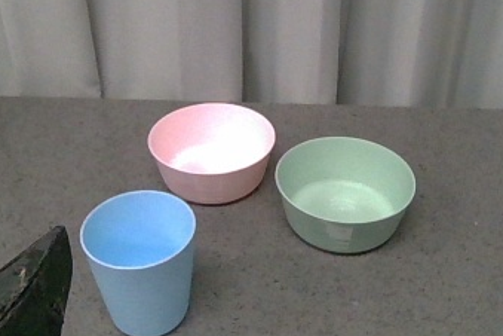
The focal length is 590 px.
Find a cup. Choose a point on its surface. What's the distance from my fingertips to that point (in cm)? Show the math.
Where the fingertips would meet: pixel (299, 242), depth ≈ 10.0 cm
Cup: pixel (138, 235), depth ≈ 44.4 cm
Forward = object depth − fingertip depth = 44.4 − 10.0 = 34.4 cm
Right of the fingertips ≈ -9.4 cm
Down from the fingertips ≈ 7.2 cm
Straight-line distance = √(forward² + right² + down²) = √(34.4² + (-9.4)² + 7.2²) = 36.4 cm
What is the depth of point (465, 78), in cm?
73.3
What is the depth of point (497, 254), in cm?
48.9
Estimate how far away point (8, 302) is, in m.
0.078
